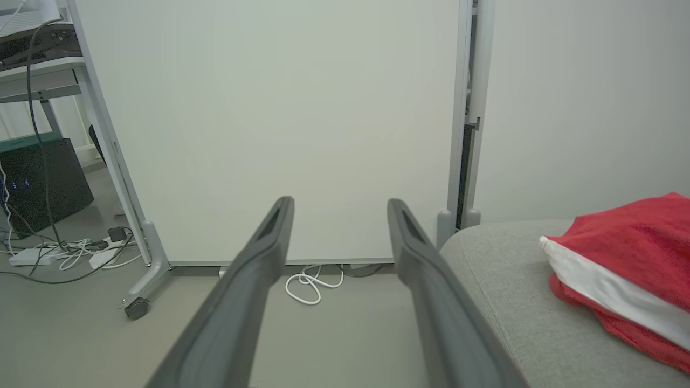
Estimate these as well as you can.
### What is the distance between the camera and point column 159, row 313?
The depth is 806 mm.

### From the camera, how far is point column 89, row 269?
The depth is 1051 mm.

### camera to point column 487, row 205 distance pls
Looks like 755 mm.

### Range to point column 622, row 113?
617 mm.

